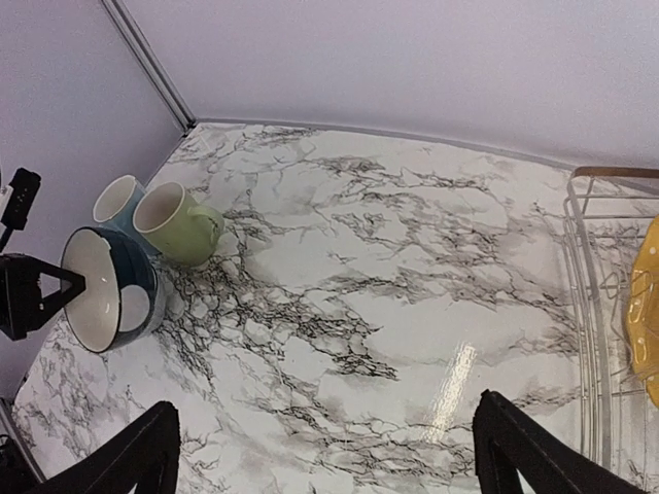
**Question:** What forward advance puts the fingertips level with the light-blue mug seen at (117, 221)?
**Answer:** Looks like 32.9cm.

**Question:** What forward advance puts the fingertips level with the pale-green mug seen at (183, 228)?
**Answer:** Looks like 31.1cm.

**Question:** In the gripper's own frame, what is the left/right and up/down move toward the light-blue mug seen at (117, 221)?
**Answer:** Move the gripper 26.8cm left and 6.8cm down.

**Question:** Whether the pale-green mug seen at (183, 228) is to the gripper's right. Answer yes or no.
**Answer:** no

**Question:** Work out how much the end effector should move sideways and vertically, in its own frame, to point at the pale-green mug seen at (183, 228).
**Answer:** Shift 16.3cm left and 7.2cm down.

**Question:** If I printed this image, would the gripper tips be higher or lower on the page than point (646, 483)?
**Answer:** The gripper tips are higher in the image.

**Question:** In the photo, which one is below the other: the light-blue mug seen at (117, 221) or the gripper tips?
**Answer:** In the photo, the gripper tips are below the light-blue mug seen at (117, 221).

